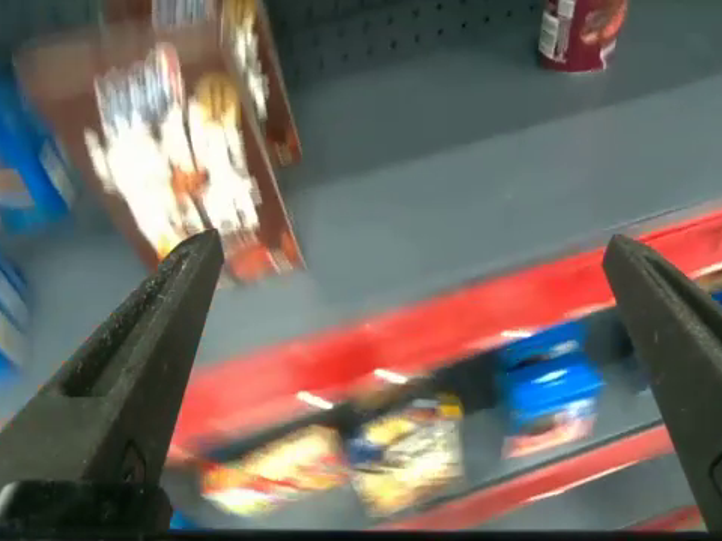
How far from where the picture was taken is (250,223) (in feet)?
0.949

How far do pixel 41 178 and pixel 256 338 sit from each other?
0.229m

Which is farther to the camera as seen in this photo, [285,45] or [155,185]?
[285,45]

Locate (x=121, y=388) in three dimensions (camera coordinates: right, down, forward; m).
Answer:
(-0.038, 0.019, 0.077)

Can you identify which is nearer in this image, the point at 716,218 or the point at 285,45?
the point at 716,218

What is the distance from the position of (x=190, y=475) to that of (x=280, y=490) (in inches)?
4.79

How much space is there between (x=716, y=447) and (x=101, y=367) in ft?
0.344

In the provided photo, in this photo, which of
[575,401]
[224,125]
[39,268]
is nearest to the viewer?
[224,125]

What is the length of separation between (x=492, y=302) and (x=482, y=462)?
350 millimetres

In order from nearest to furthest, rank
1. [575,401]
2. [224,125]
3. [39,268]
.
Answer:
[224,125] < [39,268] < [575,401]

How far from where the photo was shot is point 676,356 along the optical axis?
0.092 meters

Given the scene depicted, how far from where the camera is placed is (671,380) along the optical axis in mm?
94

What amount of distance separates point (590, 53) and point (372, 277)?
28.1 cm

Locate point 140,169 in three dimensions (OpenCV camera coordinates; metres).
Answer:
(-0.114, -0.052, 0.257)

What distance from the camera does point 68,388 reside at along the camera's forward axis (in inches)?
3.05

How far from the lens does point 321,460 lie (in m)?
0.540

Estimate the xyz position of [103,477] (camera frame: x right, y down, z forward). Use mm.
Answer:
(-36, 29, 70)

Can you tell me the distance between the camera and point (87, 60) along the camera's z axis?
0.777ft

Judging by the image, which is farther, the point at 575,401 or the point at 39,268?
the point at 575,401

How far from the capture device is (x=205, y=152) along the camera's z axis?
26.0 centimetres

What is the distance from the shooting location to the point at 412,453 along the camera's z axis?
501 mm

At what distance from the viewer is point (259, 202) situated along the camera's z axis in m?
0.282

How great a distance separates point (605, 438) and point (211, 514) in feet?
1.552
